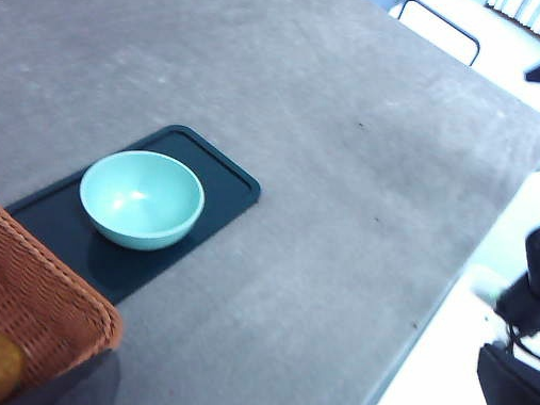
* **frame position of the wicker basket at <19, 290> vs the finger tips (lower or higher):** Higher.
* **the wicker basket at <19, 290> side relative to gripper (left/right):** Left.
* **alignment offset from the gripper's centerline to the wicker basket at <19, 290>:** 26.0 centimeters left, 12.6 centimeters down.
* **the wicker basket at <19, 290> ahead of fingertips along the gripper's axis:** 29.8 centimeters.
